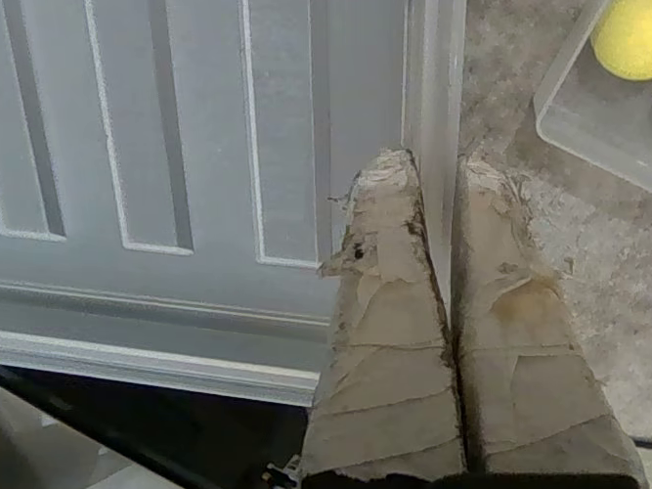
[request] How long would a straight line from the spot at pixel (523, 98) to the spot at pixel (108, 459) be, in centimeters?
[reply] Around 36.2 centimeters
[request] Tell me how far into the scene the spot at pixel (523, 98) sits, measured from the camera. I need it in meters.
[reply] Around 0.460 meters
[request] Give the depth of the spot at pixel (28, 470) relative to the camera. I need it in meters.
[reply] Around 0.319 meters
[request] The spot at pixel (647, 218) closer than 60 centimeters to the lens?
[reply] Yes
